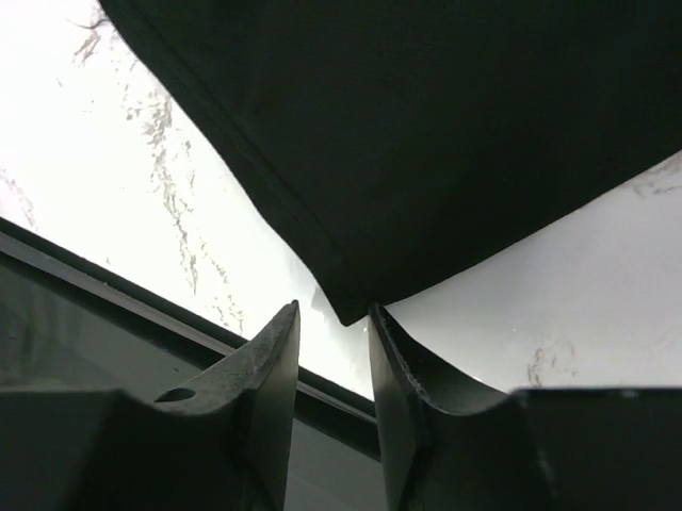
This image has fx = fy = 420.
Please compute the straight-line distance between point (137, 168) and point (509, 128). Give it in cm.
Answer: Roughly 14.0cm in a straight line.
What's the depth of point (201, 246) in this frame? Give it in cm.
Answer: Its depth is about 17.1cm.
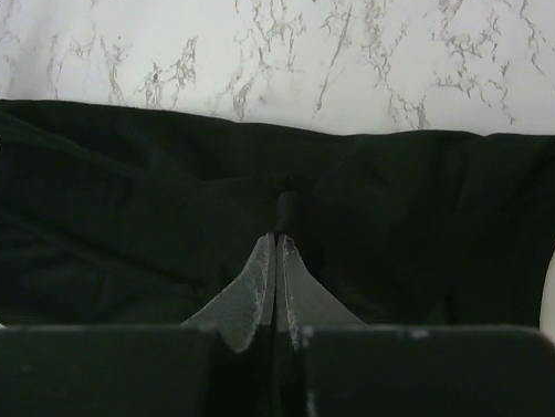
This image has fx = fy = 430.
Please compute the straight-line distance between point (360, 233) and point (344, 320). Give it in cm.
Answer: Roughly 19.3cm in a straight line.
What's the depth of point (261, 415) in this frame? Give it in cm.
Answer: Its depth is about 6.2cm.
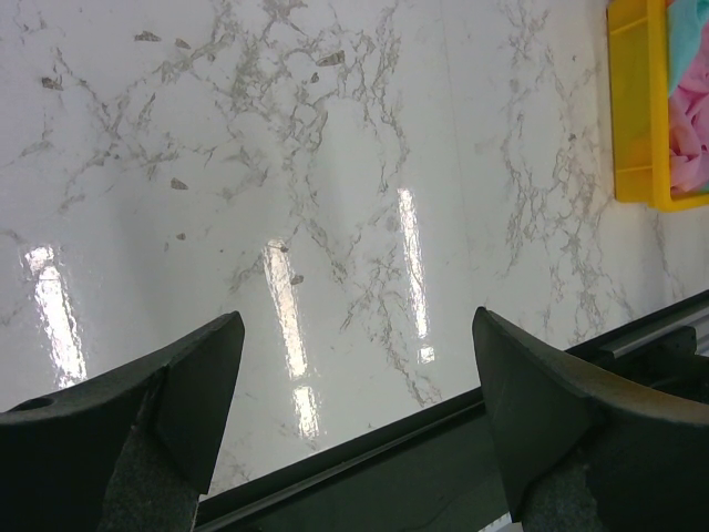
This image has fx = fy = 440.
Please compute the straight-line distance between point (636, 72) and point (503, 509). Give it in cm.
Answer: Roughly 47.4cm in a straight line.
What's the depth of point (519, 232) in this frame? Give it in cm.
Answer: Its depth is about 43.1cm.
